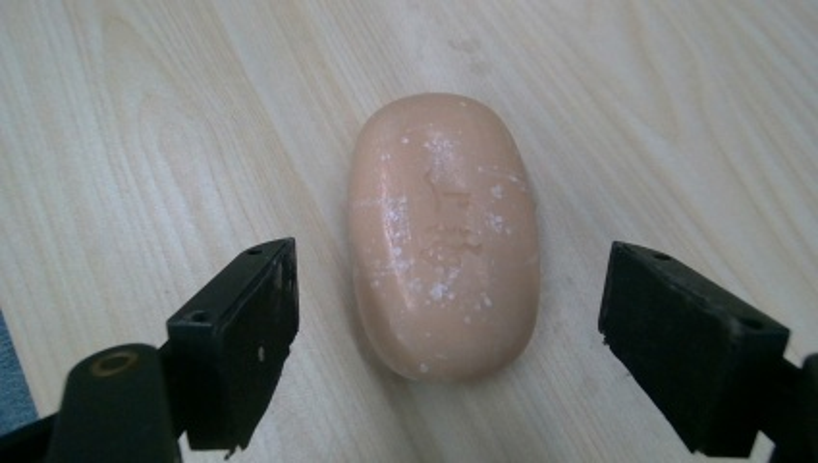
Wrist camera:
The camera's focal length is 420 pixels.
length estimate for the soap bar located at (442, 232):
4 inches
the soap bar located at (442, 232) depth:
5 inches
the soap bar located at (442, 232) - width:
2 inches
